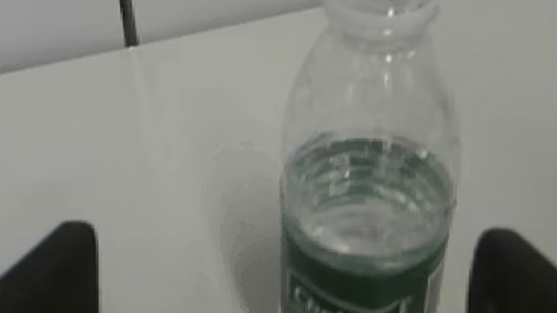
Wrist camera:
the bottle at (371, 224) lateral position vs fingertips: 2.6 cm right
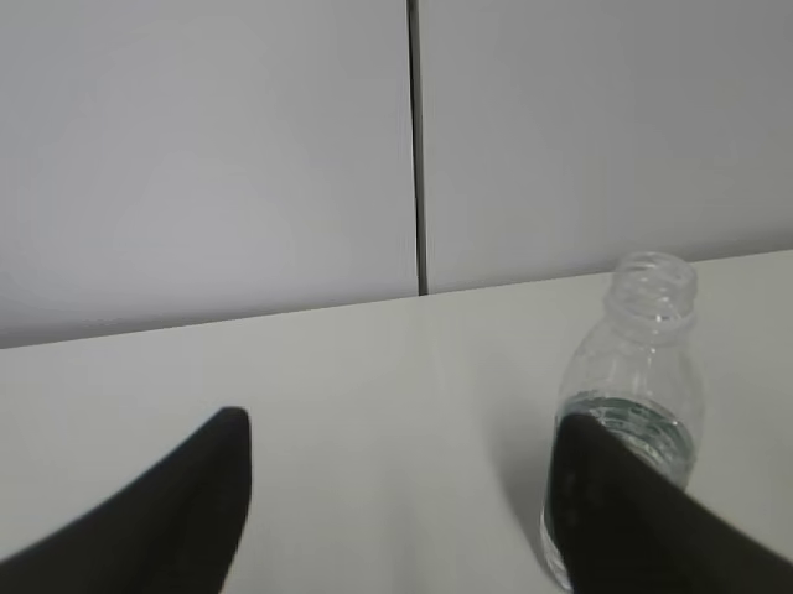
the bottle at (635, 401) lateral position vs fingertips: 9.3 cm right
